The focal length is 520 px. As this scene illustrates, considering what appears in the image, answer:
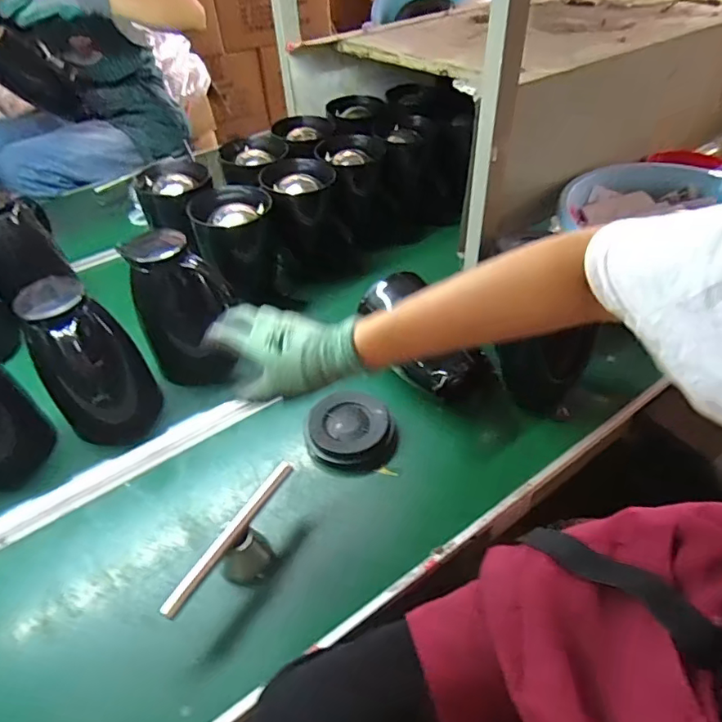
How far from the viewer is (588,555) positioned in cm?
47.8

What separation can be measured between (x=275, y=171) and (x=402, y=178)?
251 mm

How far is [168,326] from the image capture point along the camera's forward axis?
32.20 inches

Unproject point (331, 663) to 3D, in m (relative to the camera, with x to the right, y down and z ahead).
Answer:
(-0.029, 0.295, 0.501)

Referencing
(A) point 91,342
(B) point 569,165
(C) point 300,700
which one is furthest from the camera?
(B) point 569,165

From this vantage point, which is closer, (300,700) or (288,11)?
(300,700)

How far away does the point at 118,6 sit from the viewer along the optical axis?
1189 millimetres

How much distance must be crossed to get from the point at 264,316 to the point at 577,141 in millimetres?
995

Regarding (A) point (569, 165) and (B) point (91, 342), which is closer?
(B) point (91, 342)

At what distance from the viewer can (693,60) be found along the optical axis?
1.077 meters

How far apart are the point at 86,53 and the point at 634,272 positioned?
4.814 ft

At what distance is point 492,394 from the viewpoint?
0.755 m

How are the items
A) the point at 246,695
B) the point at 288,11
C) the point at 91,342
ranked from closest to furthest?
the point at 246,695
the point at 91,342
the point at 288,11

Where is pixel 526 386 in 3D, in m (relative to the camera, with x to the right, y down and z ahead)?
(0.240, 0.037, 0.750)

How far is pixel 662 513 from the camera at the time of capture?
1.571 feet

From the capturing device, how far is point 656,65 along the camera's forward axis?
3.441 feet

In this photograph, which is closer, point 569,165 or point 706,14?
point 706,14

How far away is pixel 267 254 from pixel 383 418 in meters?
0.395

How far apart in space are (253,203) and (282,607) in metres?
0.625

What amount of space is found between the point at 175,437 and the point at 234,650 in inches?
11.98

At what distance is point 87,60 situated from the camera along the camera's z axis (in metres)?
1.339

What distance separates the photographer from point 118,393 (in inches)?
29.58

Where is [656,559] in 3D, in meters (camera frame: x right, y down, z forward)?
(0.253, 0.170, 0.433)
